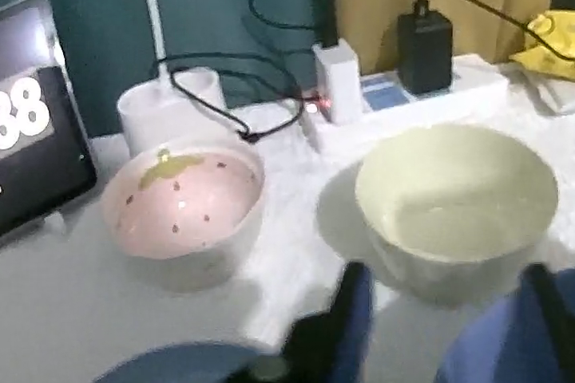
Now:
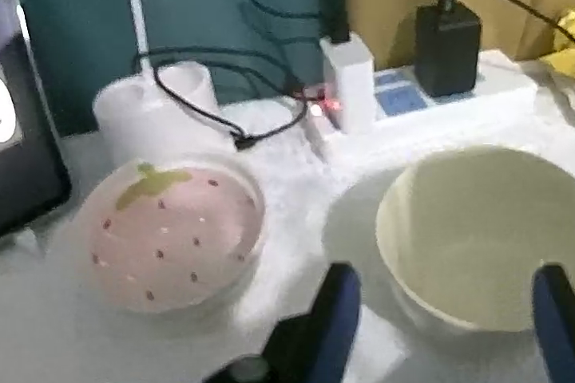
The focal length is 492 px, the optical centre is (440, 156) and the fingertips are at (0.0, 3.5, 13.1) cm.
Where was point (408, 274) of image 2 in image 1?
[390, 229]
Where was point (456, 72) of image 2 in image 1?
[432, 70]
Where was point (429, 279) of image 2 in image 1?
[409, 232]
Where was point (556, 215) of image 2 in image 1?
[523, 184]
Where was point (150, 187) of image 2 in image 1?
[167, 170]
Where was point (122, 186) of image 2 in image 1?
[142, 169]
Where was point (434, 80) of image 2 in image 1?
[412, 77]
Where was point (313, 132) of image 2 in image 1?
[309, 126]
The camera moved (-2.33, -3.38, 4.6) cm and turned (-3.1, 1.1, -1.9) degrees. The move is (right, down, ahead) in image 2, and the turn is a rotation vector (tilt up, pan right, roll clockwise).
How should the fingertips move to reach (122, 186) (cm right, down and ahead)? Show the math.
Same point in image 1: (142, 169)
Lens distortion: too large to triangulate
Depth by eye ≈ 25.8 cm
Right of the camera ≈ -19.7 cm
Down from the camera ≈ 1.9 cm
From the fingertips = (right, down, depth) - fingertips = (-19.7, 1.9, 25.8) - (0.0, 3.5, 13.1) = (-19.7, -1.6, 12.7) cm
Between the fingers? no
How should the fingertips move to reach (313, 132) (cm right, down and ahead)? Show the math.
Same point in image 1: (309, 126)
Lens distortion: small
Without the rotation = (309, 126) rotated by (3.1, -1.1, 1.9) degrees = (300, 94)
Disparity in y = 94 - 132 = -38 px
Pixels from centre = 94 - 156 = -62 px
Depth = (focal length * move down - pixels from centre * move ahead) / disparity = (492 * (-3.38) - (-62) * 4.6) / (-38) = (-1662.96 - (-285.2)) / (-38) = -1377.76 / (-38) = 36.3 cm
Right of the camera ≈ -9.6 cm
Down from the camera ≈ -1.8 cm
From the fingertips = (right, down, depth) - fingertips = (-9.6, -1.8, 36.3) - (0.0, 3.5, 13.1) = (-9.6, -5.3, 23.2) cm
Between the fingers? no
